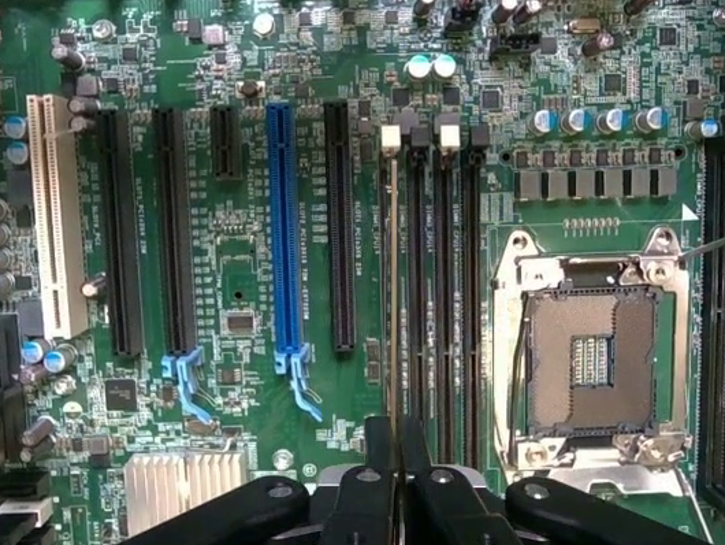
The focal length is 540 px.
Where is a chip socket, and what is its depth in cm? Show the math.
Pixel: (592, 337)
Edges: (590, 434), (593, 289)
Apparent size = sqrt((593 - 590)**2 + (434 - 289)**2) = 145 px
Actual size ~ 5.8 cm
Distance from the camera = focal length * actual size / apparent size = 540 * 5.8 / 145 = 21.6 cm
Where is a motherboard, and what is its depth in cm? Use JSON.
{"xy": [286, 217], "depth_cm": 19.5}
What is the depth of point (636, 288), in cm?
20.5
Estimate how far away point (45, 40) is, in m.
0.20
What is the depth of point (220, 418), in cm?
20.9
